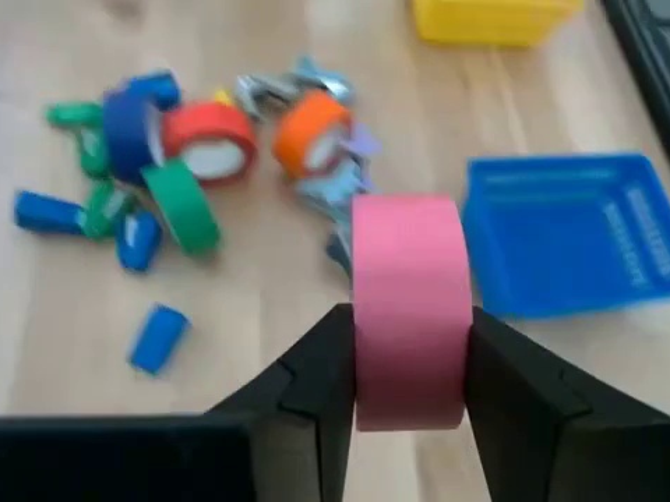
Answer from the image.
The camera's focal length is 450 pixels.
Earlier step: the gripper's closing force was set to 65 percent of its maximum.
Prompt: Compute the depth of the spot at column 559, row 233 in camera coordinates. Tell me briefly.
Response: 14.0 in or so.

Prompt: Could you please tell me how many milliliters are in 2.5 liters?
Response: There are 2,500 milliliters in 2.5 liters.

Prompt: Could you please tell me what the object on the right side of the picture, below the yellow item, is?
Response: It is a blue, open plastic tray.

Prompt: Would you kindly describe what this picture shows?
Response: A gripper with dark jaws holds a pink roll above a light wooden surface, where colorful tape rolls, small blue and green objects, a blue tray and part of a yellow container can be seen.

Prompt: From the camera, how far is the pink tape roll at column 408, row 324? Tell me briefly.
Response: Close to 3.6 in.

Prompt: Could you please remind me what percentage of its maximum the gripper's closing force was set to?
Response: The closing force was set to 65 percent of its maximum.

